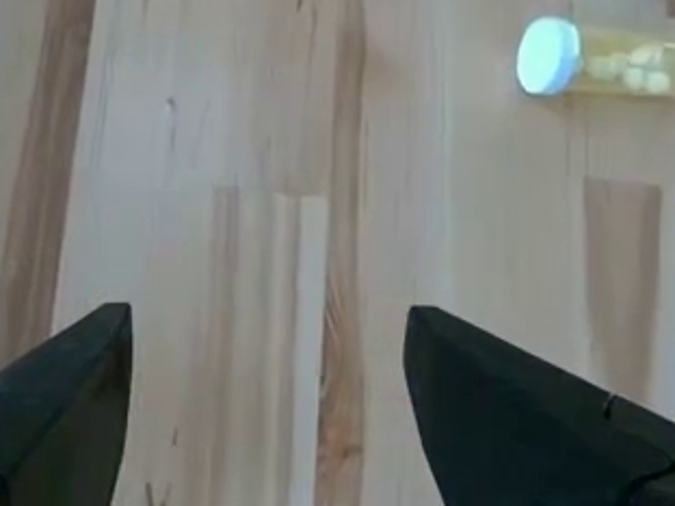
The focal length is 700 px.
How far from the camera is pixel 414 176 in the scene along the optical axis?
9.81 inches

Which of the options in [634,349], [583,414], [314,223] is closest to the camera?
[583,414]

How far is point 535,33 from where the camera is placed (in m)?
0.258

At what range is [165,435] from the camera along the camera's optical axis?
21.0 centimetres

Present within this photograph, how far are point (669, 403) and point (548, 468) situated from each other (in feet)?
0.668

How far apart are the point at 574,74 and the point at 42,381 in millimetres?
227

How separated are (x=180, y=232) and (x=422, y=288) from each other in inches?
3.25

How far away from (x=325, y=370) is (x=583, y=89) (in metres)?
0.137

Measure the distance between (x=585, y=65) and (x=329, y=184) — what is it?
99mm

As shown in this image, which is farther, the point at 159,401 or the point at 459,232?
the point at 459,232

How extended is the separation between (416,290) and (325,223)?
37 millimetres

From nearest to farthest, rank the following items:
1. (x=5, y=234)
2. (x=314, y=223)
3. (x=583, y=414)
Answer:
(x=583, y=414)
(x=5, y=234)
(x=314, y=223)

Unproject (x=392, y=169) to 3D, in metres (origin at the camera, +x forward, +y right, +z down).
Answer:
(0.248, 0.018, -0.029)

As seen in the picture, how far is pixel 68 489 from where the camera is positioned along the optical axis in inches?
2.73

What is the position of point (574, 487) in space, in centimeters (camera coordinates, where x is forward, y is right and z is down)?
(7.3, 2.2, 2.3)

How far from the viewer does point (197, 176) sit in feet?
0.748

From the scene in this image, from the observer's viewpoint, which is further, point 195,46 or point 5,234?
point 195,46

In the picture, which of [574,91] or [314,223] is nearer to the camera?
[314,223]

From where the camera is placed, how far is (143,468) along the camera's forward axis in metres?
0.207

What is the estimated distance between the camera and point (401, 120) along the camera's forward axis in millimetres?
252

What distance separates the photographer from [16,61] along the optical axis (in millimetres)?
218

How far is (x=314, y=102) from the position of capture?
0.802 ft

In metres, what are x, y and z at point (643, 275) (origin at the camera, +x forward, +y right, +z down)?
(0.266, 0.105, 0.007)
